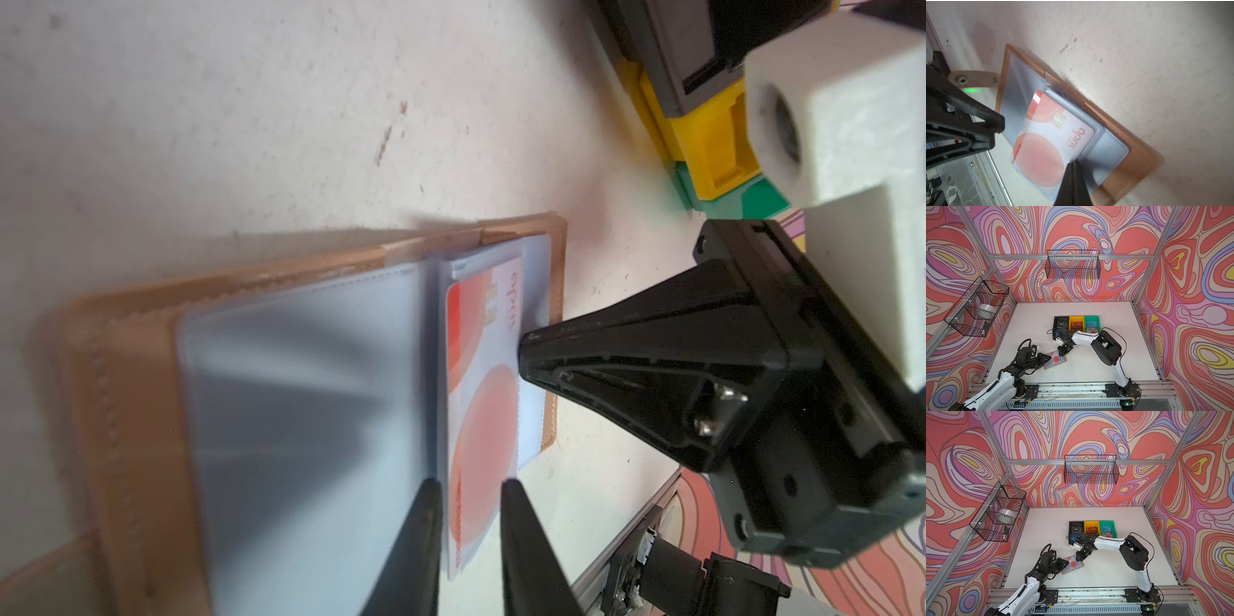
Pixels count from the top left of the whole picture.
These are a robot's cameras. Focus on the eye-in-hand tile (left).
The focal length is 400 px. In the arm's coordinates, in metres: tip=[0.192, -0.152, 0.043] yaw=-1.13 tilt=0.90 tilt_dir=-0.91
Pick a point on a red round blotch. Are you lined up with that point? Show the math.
Red round blotch: pixel (480, 422)
Spot straight below the gripper: (383, 451)
Offset right in the image ≈ 0.032 m
Offset up in the image ≈ -0.004 m
Image right, in the arm's axes = (cos(yaw), sin(yaw)) = (cos(-1.13), sin(-1.13)) = (0.427, -0.904)
Image up, in the arm's axes = (-sin(yaw), cos(yaw)) = (0.904, 0.427)
Move = offset right · image right + offset up · image up = 0.032 · (0.427, -0.904) + (-0.004) · (0.904, 0.427) = (0.010, -0.031) m
Target = tip + move = (0.192, -0.152) + (0.010, -0.031) = (0.202, -0.183) m
Distance to move = √(0.010² + (-0.031)²) = 0.033 m
Lined up (within 0.02 m)? 0.033 ≥ 0.02, so no
